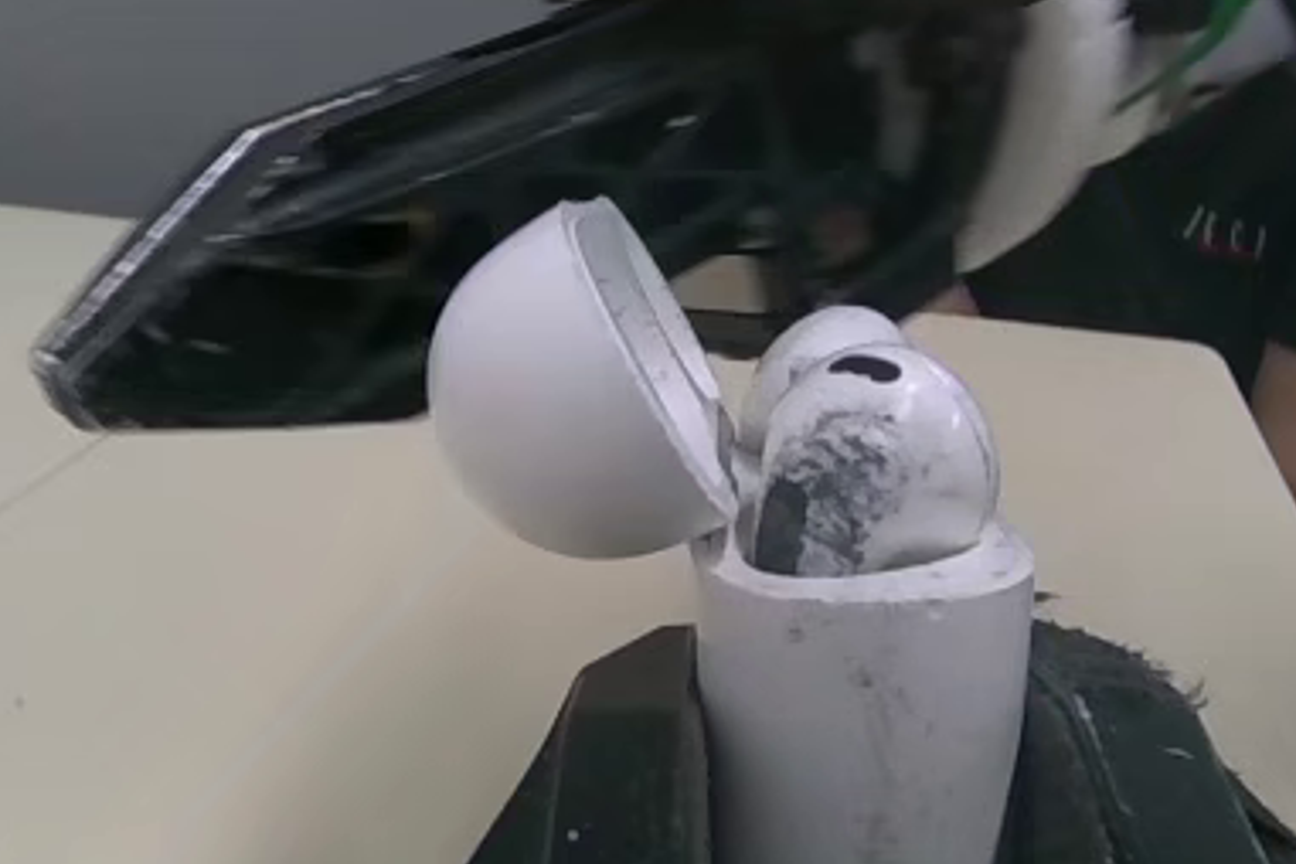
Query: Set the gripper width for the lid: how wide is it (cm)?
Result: 1.7 cm
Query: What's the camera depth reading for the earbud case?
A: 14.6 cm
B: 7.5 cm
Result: B: 7.5 cm
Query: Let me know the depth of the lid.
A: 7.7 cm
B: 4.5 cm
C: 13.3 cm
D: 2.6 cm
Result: A: 7.7 cm
